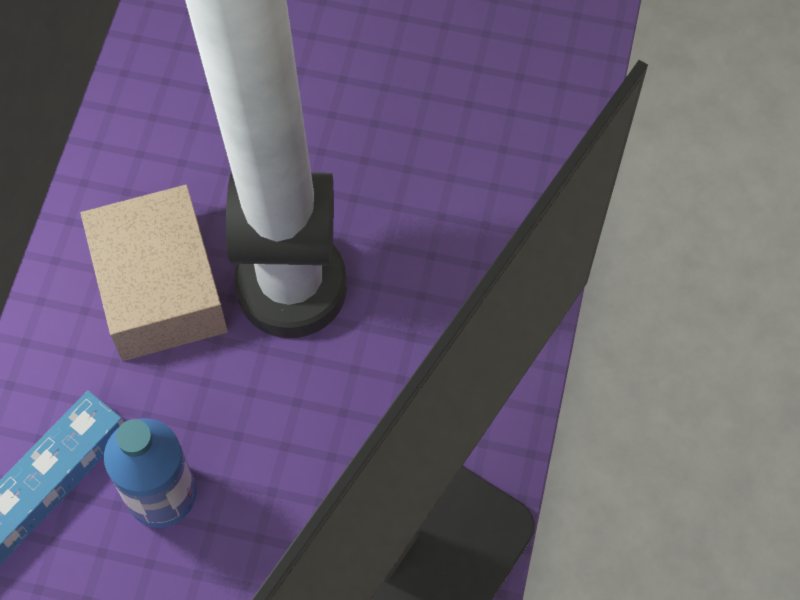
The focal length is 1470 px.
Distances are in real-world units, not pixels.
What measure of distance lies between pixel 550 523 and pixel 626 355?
0.312 meters

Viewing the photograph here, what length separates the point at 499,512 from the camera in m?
1.414

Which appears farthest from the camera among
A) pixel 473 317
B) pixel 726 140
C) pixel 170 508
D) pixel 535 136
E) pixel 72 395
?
pixel 726 140

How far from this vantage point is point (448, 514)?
1.413m

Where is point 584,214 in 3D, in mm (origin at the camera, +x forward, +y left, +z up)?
(1182, -148, 69)

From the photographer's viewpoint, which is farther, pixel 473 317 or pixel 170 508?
pixel 170 508

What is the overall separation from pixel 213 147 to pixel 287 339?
242 millimetres

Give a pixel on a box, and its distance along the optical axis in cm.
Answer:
(153, 273), 145.2 cm

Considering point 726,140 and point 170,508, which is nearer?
point 170,508

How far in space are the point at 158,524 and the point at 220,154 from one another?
1.364 ft

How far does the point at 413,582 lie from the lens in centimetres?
138.5

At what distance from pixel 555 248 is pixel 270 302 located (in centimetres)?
41.7

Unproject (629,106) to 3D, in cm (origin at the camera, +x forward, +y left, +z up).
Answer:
(109.7, -17.1, 14.4)

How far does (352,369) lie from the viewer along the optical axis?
148.5 cm

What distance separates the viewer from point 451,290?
4.995 feet

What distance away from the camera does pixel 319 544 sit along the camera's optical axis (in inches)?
37.77

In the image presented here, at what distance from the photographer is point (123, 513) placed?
1422 mm

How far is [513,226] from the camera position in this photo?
5.098 feet
